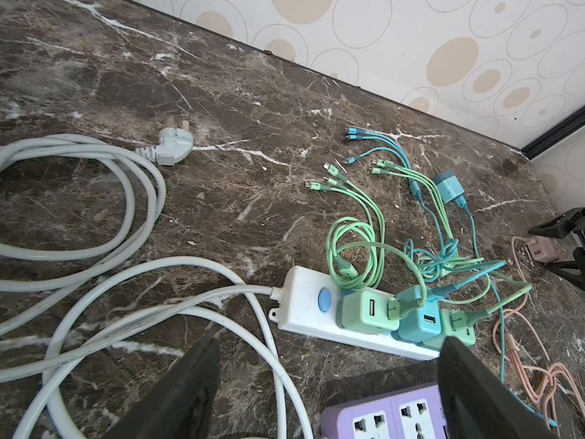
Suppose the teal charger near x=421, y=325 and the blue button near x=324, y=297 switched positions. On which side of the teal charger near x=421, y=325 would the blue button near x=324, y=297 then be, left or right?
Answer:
Right.
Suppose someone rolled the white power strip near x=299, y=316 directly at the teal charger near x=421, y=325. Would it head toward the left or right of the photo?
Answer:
Right.
